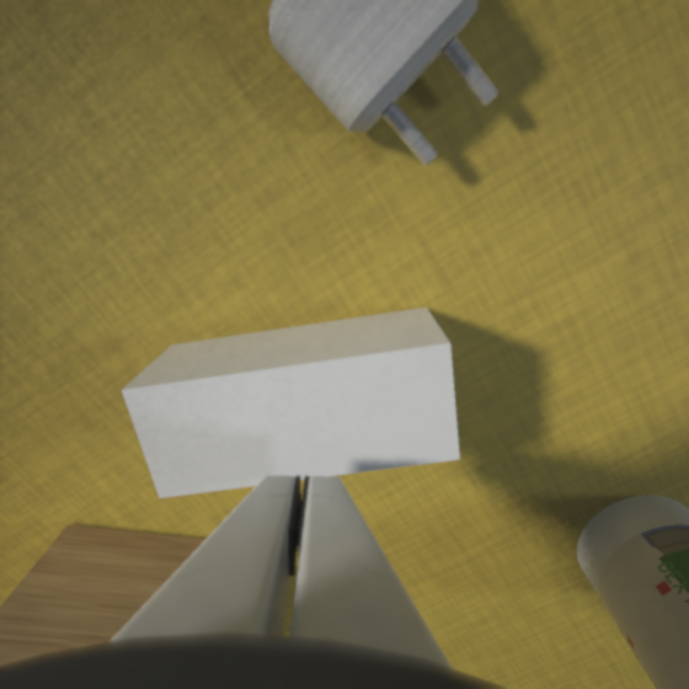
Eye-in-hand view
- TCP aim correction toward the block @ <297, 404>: left by 0.1 inches, up by 0.6 inches
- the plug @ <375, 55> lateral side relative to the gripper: right
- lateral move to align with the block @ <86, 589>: left by 2.8 inches
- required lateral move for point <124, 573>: left
